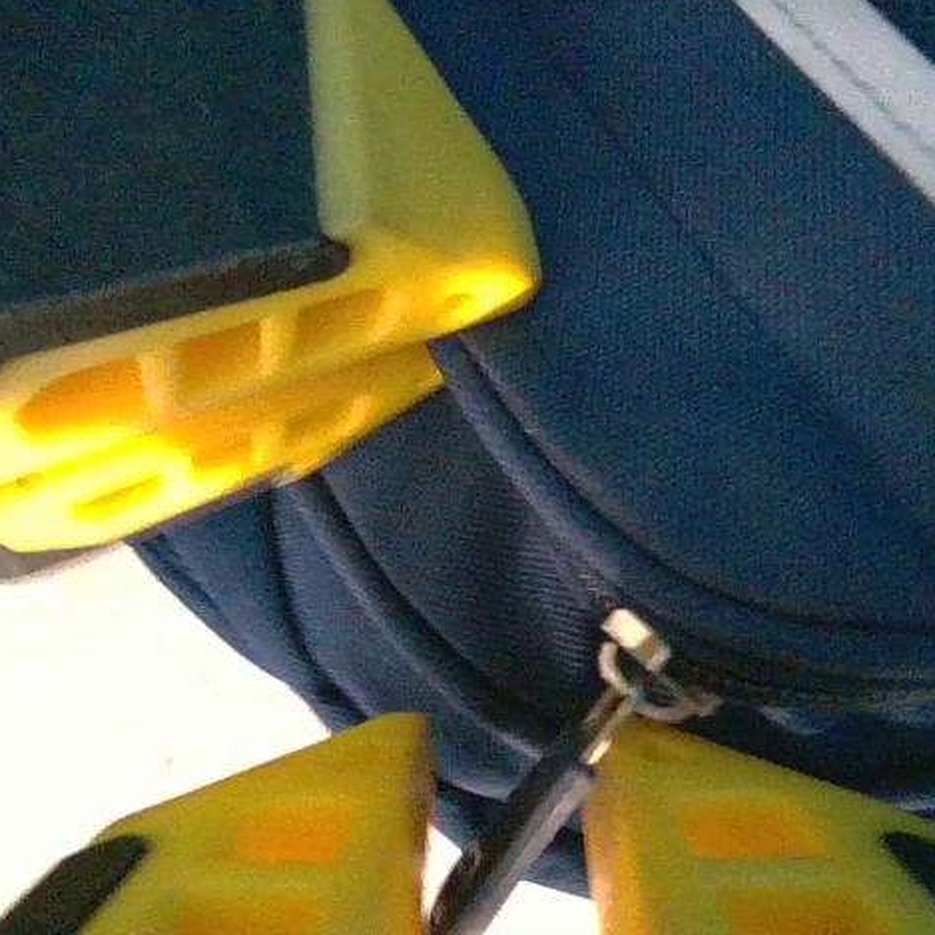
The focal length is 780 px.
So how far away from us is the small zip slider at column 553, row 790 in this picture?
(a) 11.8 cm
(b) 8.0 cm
(b) 8.0 cm
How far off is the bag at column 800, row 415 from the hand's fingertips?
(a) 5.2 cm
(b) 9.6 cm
(a) 5.2 cm
